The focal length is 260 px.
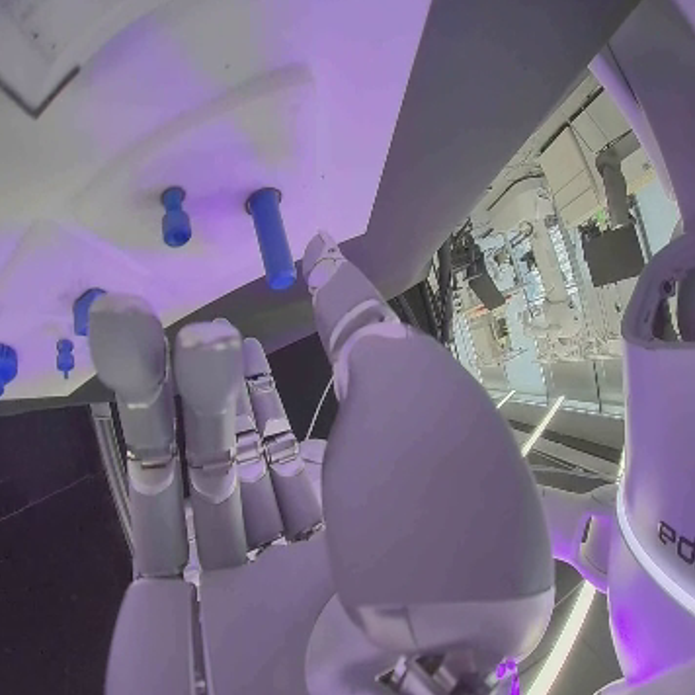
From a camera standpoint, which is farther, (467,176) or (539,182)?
(539,182)

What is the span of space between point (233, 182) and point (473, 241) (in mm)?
3010

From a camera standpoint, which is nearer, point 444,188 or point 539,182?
point 444,188

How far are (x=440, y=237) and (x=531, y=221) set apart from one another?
277.0cm

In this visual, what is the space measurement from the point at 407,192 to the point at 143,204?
198mm

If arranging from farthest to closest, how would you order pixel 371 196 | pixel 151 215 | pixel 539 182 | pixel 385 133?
1. pixel 539 182
2. pixel 371 196
3. pixel 385 133
4. pixel 151 215

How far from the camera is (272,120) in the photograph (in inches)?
3.86

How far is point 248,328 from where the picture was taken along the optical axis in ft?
1.21

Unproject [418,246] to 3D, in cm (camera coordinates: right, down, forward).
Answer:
(10.5, -11.9, 37.3)

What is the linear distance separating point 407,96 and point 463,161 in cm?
10.5

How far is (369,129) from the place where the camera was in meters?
0.13

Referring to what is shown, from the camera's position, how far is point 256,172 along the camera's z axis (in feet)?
0.39

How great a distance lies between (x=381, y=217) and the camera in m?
0.24

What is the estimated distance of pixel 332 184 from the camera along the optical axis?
16.4cm

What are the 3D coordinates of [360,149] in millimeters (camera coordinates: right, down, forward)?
(8, -96, 144)

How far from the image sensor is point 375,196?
0.20 m

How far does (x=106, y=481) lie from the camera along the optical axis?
55.6 centimetres

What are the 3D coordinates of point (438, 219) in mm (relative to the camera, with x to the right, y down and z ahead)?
(112, -128, 305)

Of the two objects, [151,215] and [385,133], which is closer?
[151,215]

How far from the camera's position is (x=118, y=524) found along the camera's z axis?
0.54m

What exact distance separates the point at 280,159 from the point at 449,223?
278 millimetres

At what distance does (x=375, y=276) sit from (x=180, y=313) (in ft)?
0.95

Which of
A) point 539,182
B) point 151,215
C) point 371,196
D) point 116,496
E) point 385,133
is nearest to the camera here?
point 151,215
